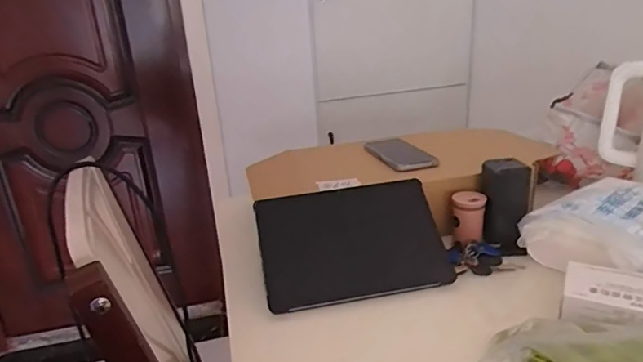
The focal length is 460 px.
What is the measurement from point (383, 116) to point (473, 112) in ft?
1.201

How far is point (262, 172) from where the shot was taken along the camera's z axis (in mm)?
871

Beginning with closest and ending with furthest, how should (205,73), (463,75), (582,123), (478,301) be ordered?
(478,301) → (582,123) → (205,73) → (463,75)

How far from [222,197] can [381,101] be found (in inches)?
25.57

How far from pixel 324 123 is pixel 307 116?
85 mm

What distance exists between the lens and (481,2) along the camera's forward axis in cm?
164.8

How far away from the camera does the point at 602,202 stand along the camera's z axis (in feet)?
2.183

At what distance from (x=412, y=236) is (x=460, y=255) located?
2.90 inches

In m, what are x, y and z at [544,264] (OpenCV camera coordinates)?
(0.310, 0.116, 0.647)

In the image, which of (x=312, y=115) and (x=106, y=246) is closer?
(x=106, y=246)

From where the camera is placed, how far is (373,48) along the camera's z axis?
1717 mm

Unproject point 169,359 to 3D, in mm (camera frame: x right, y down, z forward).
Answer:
(-225, 262, 662)

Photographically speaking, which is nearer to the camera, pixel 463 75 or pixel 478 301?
pixel 478 301

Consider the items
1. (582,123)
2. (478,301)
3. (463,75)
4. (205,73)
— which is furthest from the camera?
(463,75)

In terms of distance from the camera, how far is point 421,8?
170.4cm

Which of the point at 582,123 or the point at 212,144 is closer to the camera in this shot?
the point at 582,123

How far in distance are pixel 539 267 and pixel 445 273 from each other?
13.8cm

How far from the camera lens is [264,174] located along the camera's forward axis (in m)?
0.868

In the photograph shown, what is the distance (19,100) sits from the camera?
149.2 cm

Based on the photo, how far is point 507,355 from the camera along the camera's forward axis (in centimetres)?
44.9

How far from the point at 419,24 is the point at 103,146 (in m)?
1.290

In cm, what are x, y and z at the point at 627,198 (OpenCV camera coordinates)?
(43.8, 2.6, 67.3)

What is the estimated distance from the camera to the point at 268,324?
22.39 inches
